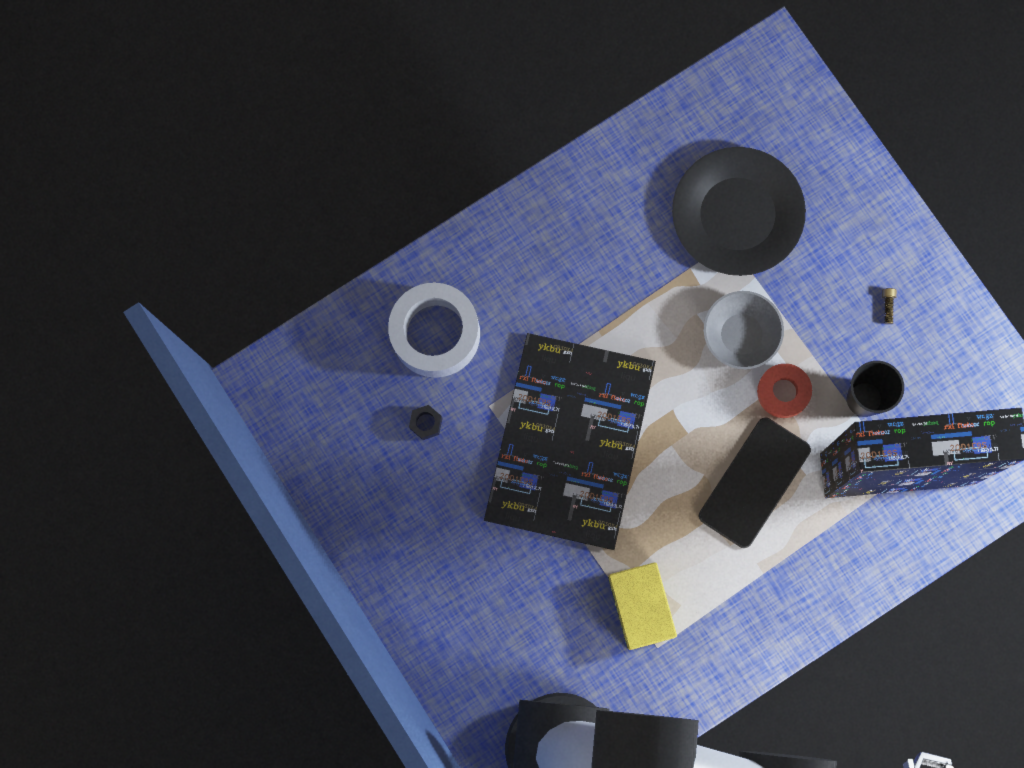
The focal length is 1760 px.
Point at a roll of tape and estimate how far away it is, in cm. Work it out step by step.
Location: (420, 302)
Edge pixels: (413, 287), (455, 372)
Apparent span = √((455 - 413)² + (372 - 287)²) = 95 px
True span ≈ 12.3 cm
Depth = focal length × true span / apparent span = 1760 × 12.3 / 95 = 227.9 cm
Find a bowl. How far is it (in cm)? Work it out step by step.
Location: (743, 330)
Edge pixels: (704, 330), (783, 330)
Apparent span = 783 - 704 = 79 px
True span ≈ 10.1 cm
Depth = focal length × true span / apparent span = 1760 × 10.1 / 79 = 225.0 cm
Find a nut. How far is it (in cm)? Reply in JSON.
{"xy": [422, 412], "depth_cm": 226.6}
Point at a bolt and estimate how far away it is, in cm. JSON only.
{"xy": [889, 304], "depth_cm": 227.5}
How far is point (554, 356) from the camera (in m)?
2.28
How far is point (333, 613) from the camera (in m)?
1.89
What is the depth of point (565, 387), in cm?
227.4
